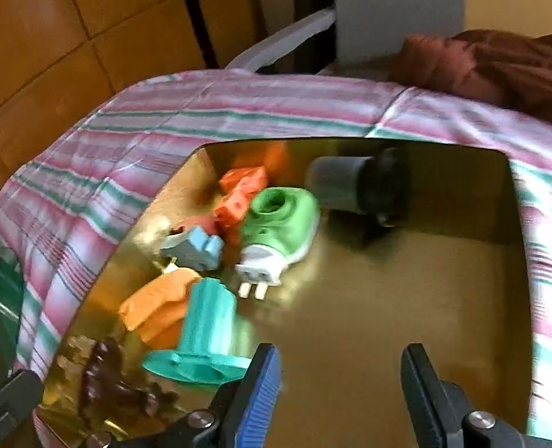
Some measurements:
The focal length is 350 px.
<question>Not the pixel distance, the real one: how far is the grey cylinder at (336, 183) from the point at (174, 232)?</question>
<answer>Approx. 14.6 cm</answer>
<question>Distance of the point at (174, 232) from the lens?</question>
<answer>Approx. 30.2 cm</answer>
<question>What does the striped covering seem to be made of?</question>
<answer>The striped covering seems to be made of fabric.</answer>
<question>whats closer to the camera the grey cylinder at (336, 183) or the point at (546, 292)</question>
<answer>The point at (546, 292)</answer>
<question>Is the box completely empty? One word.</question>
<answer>No</answer>
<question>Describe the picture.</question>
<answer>Dark gripper fingers reach over an open brown box holding small colorful objects and a grey and black cylinder, with the box resting on a striped cloth.</answer>
